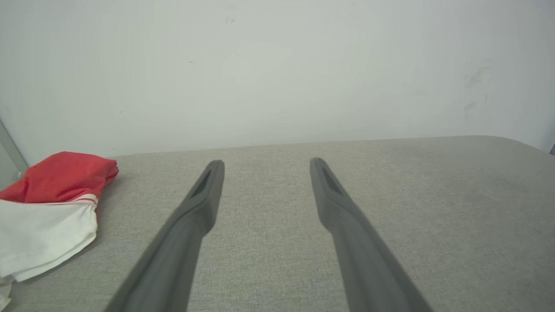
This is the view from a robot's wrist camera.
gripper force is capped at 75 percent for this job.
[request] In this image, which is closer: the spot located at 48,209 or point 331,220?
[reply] point 331,220
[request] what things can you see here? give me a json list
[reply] ["red and white cloth", "fabric-covered surface", "wall", "gripper fingers"]
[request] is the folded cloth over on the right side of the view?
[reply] no, the cloth is on the left side.
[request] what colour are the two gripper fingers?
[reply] the gripper fingers are grey.
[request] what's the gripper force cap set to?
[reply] 75 percent
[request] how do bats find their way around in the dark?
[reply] most bats use echolocation, making calls and listening for the echoes.
